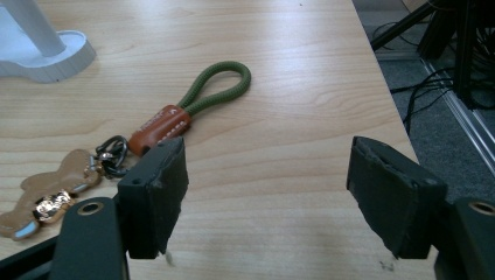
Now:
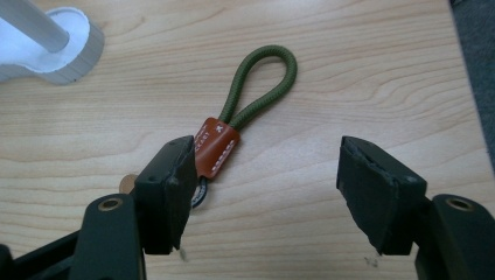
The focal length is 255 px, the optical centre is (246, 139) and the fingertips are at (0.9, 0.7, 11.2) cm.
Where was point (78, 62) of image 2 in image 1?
[66, 64]
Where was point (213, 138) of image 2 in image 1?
[166, 119]
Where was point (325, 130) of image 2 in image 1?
[270, 123]
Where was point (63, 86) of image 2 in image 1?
[44, 84]
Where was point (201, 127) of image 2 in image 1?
[158, 112]
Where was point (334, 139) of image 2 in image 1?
[278, 130]
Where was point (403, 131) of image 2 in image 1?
[338, 126]
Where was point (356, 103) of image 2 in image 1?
[299, 105]
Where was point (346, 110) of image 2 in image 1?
[289, 110]
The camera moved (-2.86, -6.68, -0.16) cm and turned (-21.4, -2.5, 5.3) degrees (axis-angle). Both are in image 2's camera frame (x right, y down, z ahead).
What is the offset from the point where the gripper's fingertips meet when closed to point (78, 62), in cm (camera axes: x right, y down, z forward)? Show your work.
Same point in image 1: (66, 64)
Lens distortion: small
Without the rotation = (66, 64) rotated by (21.4, 2.5, -5.3) degrees = (38, -32)
Shift in y = -32 - 62 = -94 px
Pixels from centre = -32 - 139 = -171 px
Depth = (focal length · move down - pixels from centre · move ahead) / shift = (255 · (-6.68) - (-171) · (-0.16)) / (-94) = (-1703.4 - 27.36) / (-94) = -1730.76 / (-94) = 18.4 cm
Right of the camera ≈ -12.3 cm
Down from the camera ≈ -5.7 cm
Offset = (right, down, depth) - fingertips = (-12.3, -5.7, 18.4) - (0.9, 0.7, 11.2) = (-13.2, -6.4, 7.2) cm
Between the fingers? no
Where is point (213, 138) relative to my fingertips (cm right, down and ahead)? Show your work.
Same point in image 1: (166, 119)
Lens distortion: small
Without the rotation = (166, 119) rotated by (21.4, 2.5, -5.3) degrees = (164, 25)
Shift in y = 25 - 138 = -113 px
Pixels from centre = 25 - 139 = -114 px
Depth = (focal length · move down - pixels from centre · move ahead) / shift = (255 · (-6.68) - (-114) · (-0.16)) / (-113) = (-1703.4 - 18.24) / (-113) = -1721.64 / (-113) = 15.2 cm
Right of the camera = (x - centre x) · depth / focal length = (213 - 246) · 15.2 / 255 = -2.0 cm
Down from the camera = (y - centre y) · depth / focal length = (138 - 139) · 15.2 / 255 = -0.1 cm
Offset = (right, down, depth) - fingertips = (-2.0, -0.1, 15.2) - (0.9, 0.7, 11.2) = (-2.9, -0.8, 4.0) cm
Between the fingers? no
